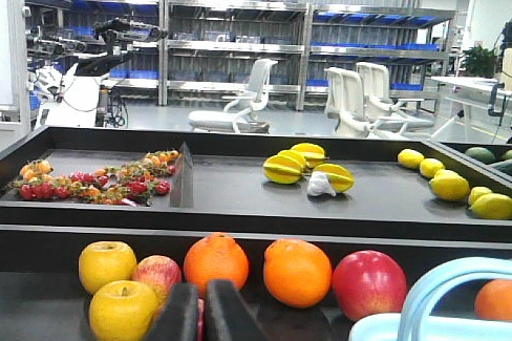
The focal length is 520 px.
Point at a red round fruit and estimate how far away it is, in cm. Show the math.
Pixel: (367, 279)
Endpoints: (334, 290), (405, 276)
Apparent size = √((405 - 334)² + (290 - 276)²) = 72 px
Real size ≈ 9.1 cm
Depth = focal length × real size / apparent size = 520 × 9.1 / 72 = 65.7 cm
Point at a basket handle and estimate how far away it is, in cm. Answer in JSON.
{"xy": [433, 286], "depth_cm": 28.6}
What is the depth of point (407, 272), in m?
0.803
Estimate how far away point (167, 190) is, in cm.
119.6
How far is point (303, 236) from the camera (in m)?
0.794
